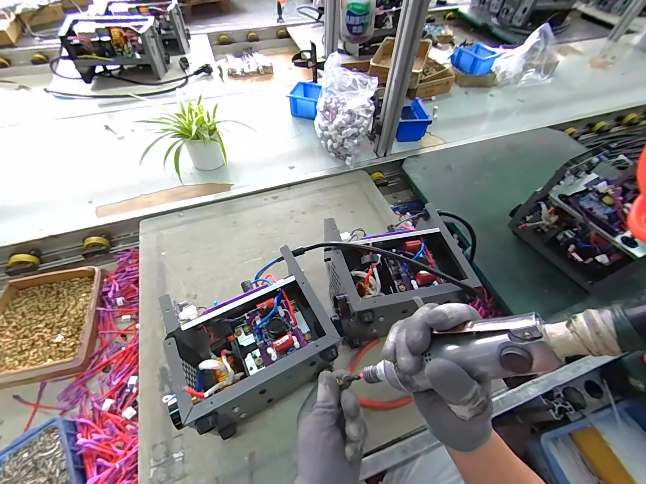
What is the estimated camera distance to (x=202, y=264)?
618 millimetres

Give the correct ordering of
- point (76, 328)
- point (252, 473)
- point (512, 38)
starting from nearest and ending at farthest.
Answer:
point (252, 473) < point (76, 328) < point (512, 38)

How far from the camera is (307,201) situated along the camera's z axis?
74.4 cm

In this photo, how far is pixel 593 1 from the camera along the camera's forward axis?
1782 mm

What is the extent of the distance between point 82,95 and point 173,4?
0.512 m

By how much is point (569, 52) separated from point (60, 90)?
220.6 centimetres

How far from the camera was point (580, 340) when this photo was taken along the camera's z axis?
180mm

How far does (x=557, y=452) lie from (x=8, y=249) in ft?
3.922

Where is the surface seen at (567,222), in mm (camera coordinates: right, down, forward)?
(493, -40, 574)

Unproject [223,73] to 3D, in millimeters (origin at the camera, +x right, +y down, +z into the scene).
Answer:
(-442, -750, 1265)

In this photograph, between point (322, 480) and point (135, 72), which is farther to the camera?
point (135, 72)

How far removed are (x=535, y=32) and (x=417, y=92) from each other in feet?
1.478

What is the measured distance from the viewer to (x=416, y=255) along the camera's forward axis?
0.477 meters

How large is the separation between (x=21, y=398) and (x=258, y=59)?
142.5 centimetres

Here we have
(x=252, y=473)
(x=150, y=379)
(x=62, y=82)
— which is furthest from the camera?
(x=62, y=82)

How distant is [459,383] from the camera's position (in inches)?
8.50

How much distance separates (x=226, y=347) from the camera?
1.315ft

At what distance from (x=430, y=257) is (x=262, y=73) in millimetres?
1209

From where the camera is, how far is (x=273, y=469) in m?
0.421

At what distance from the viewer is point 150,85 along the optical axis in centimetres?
109.4

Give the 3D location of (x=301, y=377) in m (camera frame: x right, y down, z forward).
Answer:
(-0.036, 0.224, 0.471)

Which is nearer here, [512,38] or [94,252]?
[94,252]
